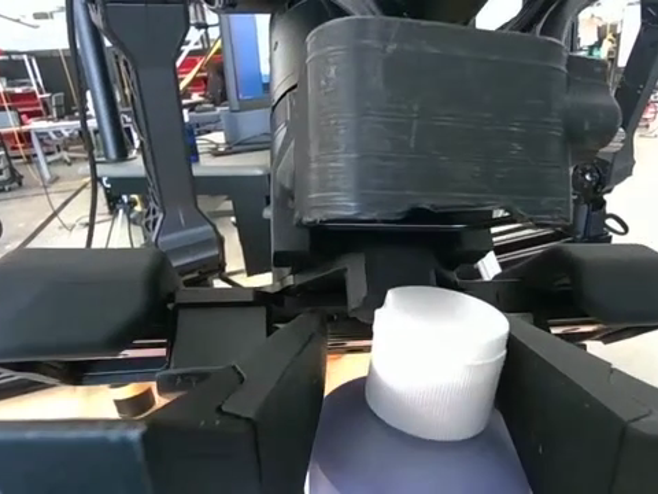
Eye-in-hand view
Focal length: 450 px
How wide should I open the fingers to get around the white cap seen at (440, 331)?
2.4cm
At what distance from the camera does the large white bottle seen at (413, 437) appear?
8.5cm
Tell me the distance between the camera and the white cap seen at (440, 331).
8.1cm
